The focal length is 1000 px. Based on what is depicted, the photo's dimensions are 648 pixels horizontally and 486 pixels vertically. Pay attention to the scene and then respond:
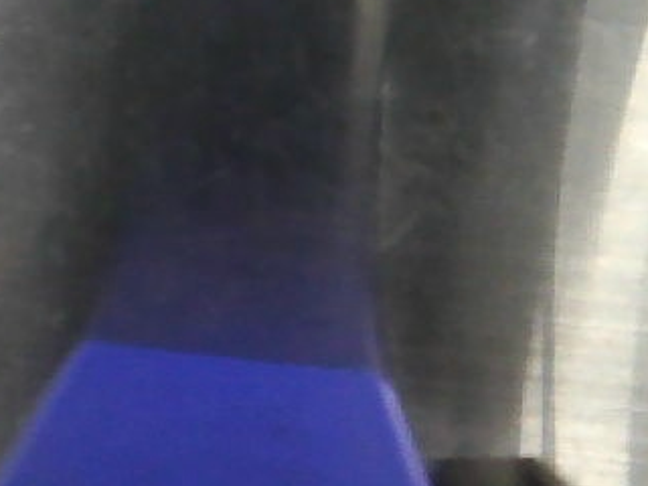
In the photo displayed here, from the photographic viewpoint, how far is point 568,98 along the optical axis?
0.473 feet

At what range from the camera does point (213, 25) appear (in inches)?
5.46

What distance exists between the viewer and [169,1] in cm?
13.8

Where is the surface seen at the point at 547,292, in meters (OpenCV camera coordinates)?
(0.032, 0.007, 0.153)

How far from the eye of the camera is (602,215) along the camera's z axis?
0.149 meters

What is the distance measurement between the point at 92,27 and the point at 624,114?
0.075 metres

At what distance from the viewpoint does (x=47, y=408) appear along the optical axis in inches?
4.27

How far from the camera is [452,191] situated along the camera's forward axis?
0.146m

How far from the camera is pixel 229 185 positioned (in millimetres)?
146

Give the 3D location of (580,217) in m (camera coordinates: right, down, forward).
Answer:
(0.036, -0.004, 0.148)

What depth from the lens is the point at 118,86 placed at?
0.458 feet

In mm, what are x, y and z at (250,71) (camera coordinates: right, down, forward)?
(-10, -24, 141)

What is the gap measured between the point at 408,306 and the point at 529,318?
0.061 feet

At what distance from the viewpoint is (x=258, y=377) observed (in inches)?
4.96

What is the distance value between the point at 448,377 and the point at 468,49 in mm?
47

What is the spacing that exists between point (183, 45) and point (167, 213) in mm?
24

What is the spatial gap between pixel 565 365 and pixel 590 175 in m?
0.028
